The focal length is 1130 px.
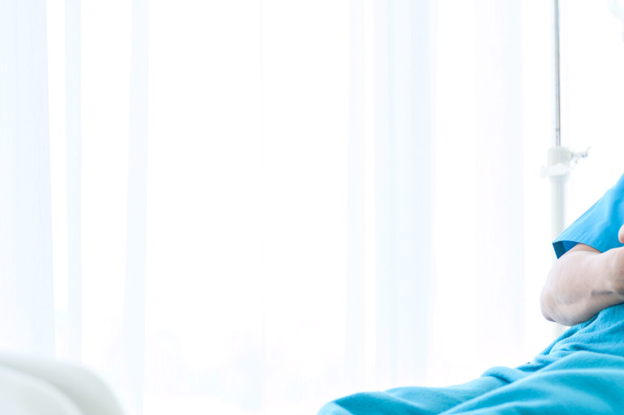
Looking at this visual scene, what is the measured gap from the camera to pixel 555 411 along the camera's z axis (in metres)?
1.18

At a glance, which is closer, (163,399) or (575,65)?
(163,399)

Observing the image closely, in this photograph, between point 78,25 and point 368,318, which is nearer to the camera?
point 78,25

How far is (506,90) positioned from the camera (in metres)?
2.75

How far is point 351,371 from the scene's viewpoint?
8.25ft

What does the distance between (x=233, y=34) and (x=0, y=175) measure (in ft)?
1.90

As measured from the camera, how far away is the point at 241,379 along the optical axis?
7.79 feet

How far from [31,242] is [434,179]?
38.9 inches

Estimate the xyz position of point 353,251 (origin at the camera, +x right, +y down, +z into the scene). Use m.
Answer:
(0.09, 0.10, 2.52)

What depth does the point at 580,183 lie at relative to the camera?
2903mm

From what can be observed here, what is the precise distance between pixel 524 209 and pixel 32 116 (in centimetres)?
125

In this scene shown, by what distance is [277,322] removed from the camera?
2.43 metres

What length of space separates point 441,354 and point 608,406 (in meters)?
1.46

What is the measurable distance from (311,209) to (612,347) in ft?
3.55

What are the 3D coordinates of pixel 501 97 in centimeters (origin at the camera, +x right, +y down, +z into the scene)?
(47, -27, 274)

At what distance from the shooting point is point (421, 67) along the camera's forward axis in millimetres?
2644

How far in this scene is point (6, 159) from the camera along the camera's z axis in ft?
6.82

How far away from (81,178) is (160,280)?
271 mm

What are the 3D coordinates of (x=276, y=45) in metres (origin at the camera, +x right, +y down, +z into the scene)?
(-0.08, -0.35, 2.42)

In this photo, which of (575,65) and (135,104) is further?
(575,65)

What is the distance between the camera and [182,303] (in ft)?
7.59
